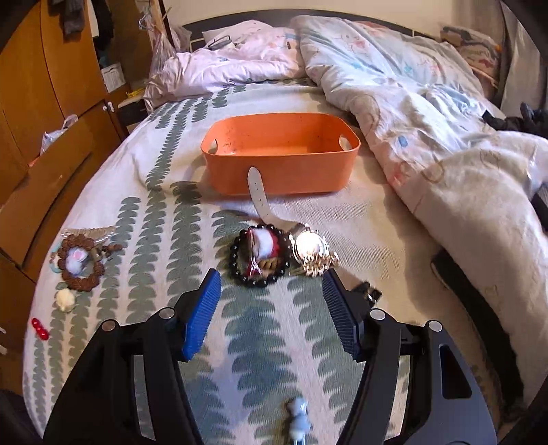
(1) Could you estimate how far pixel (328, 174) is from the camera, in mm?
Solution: 241
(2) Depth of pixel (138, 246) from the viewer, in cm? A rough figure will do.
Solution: 25
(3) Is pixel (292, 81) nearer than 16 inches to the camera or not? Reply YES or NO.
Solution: NO
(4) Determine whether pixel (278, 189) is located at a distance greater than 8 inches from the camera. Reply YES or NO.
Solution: YES
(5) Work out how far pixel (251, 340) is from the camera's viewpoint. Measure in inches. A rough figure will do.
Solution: 6
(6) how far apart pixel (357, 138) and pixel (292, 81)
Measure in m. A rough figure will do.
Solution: 0.62
